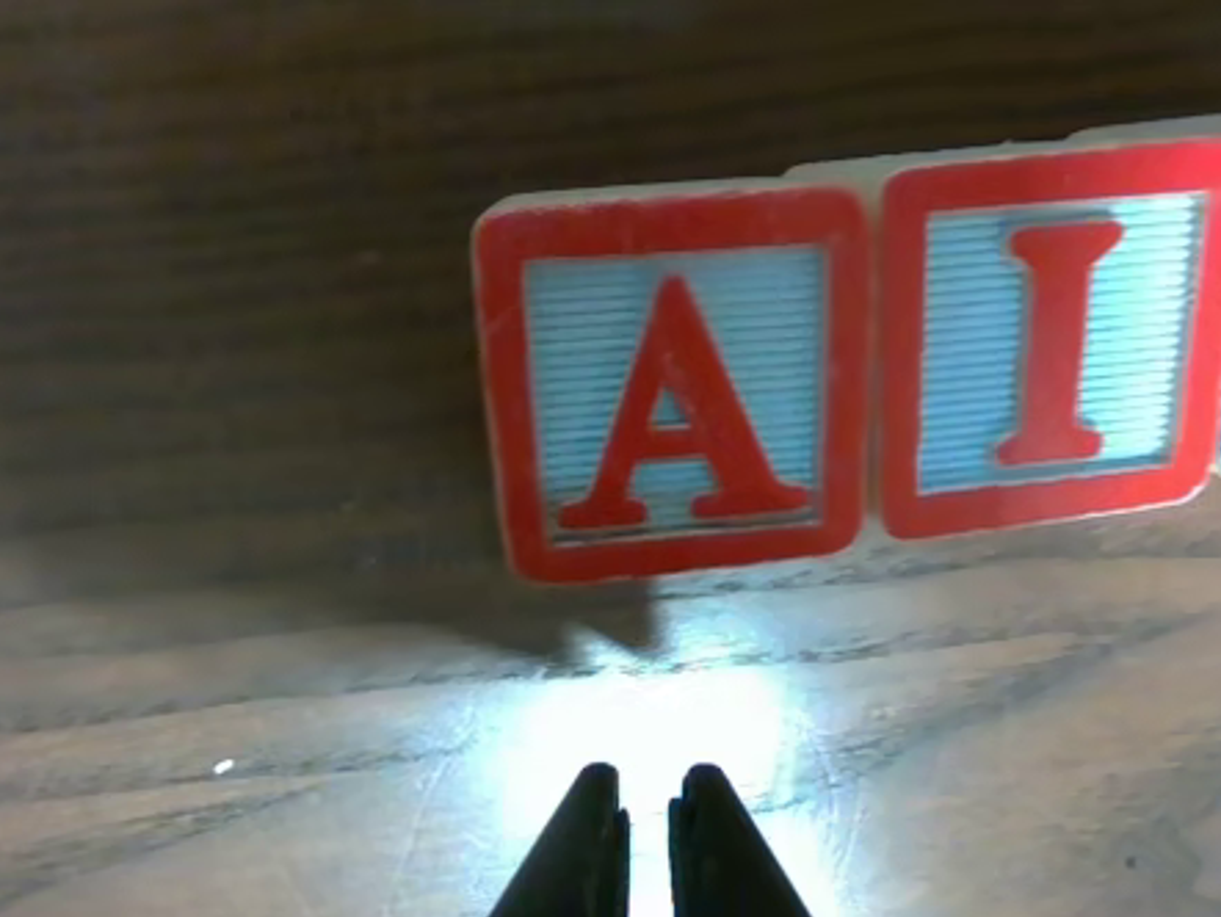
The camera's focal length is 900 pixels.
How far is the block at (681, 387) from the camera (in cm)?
7.0
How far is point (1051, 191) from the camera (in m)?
0.067
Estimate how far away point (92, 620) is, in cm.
10.2
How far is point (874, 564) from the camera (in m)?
0.111
